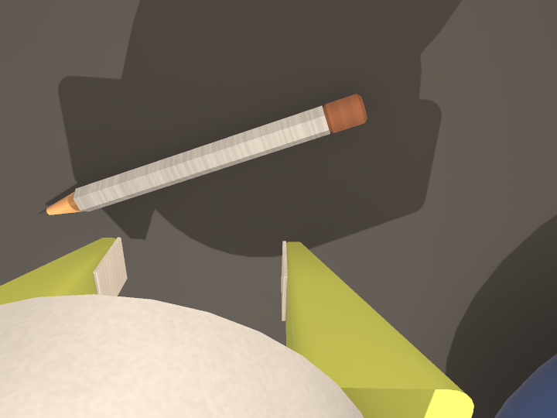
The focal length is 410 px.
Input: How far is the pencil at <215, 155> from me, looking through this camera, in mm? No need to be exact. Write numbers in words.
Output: One hundred twenty-six millimetres.
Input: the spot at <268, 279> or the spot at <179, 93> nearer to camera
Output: The spot at <179, 93>.
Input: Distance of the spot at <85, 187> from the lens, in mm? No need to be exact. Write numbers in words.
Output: One hundred thirty-six millimetres.
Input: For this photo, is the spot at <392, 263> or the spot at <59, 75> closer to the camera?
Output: The spot at <59, 75>.
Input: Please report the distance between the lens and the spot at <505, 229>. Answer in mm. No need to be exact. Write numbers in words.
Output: One hundred forty millimetres.
